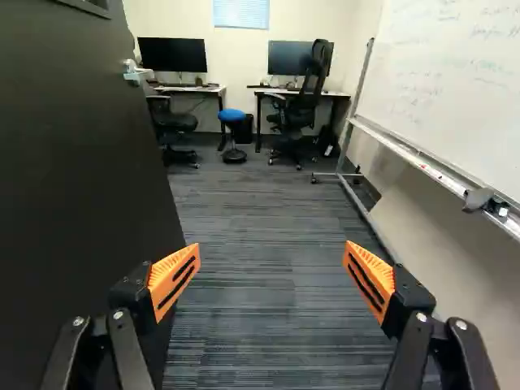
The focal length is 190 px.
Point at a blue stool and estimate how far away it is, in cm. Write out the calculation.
Position in the image: (231, 117)
Opposite edges: (231, 109), (232, 162)
Span in the image = sqrt((232 - 231)^2 + (162 - 109)^2) = 53 px
Real span ≈ 59.6 cm
Distance = focal length * real span / span in the image = 190 * 59.6 / 53 = 213.7 cm
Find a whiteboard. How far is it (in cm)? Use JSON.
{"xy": [441, 89], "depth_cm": 85.9}
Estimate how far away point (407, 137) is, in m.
1.071
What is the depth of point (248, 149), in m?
2.890
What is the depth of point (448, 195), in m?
0.951
